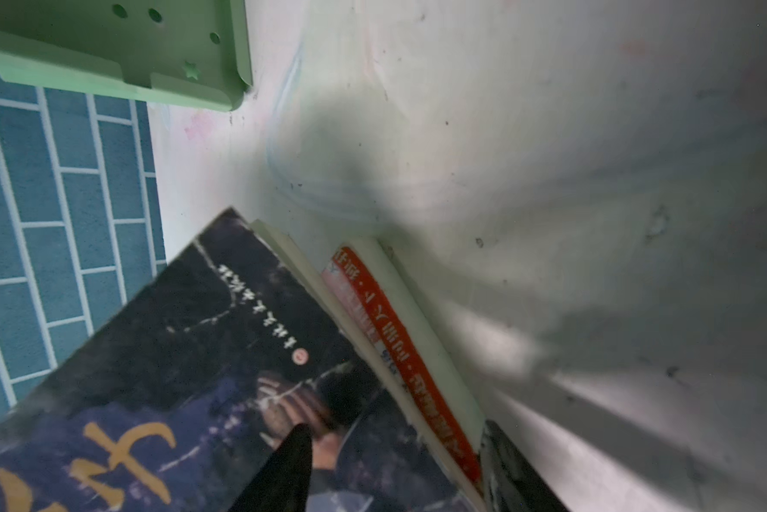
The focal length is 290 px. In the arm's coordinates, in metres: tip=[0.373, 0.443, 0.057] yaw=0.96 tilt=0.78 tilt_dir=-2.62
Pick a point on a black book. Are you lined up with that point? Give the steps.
Black book: pixel (148, 430)
Spot straight below the gripper: (389, 434)
Offset right in the image ≈ -0.058 m
Offset up in the image ≈ 0.001 m
Image right, in the arm's axes = (cos(yaw), sin(yaw)) = (cos(0.96), sin(0.96)) = (0.574, 0.819)
Image up, in the arm's axes = (-sin(yaw), cos(yaw)) = (-0.819, 0.574)
Move = offset right × image right + offset up × image up = -0.058 × (0.574, 0.819) + 0.001 × (-0.819, 0.574) = (-0.034, -0.047) m
Target = tip + move = (0.373, 0.443) + (-0.034, -0.047) = (0.339, 0.396) m
Length of the move = √((-0.034)² + (-0.047)²) = 0.058 m
Lined up (within 0.02 m)? 0.058 ≥ 0.02, so no
